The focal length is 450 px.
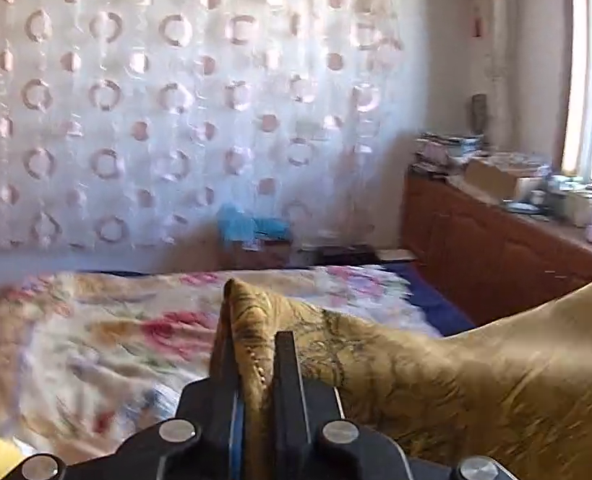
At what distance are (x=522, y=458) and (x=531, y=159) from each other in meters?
2.176

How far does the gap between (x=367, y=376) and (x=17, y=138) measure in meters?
1.995

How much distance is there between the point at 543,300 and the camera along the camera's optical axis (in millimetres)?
1552

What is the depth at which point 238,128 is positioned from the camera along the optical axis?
78.55 inches

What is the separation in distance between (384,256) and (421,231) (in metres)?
0.238

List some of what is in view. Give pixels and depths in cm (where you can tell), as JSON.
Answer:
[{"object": "low wooden cabinet", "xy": [488, 242], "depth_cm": 183.8}, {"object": "white curtain", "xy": [163, 91], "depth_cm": 181.8}, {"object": "mustard-yellow cloth", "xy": [561, 385]}, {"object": "bed", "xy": [99, 328], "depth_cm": 108.1}]

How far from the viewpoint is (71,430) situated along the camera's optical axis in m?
0.699

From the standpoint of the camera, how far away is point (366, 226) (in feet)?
7.749

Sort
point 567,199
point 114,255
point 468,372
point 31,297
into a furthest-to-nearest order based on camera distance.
point 114,255 > point 567,199 > point 31,297 > point 468,372

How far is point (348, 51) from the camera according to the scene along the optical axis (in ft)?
6.680

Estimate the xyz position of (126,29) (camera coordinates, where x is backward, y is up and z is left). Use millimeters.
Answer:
(-1672, 908, 712)

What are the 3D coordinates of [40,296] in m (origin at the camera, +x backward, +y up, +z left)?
(-1.124, -0.164, 0.728)

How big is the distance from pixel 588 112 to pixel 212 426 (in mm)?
2264

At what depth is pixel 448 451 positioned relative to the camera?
13.3 centimetres

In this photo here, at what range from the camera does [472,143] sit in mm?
2097

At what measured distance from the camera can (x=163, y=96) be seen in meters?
1.824

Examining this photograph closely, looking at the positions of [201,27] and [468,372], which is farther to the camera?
[201,27]

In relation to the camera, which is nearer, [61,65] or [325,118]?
[61,65]
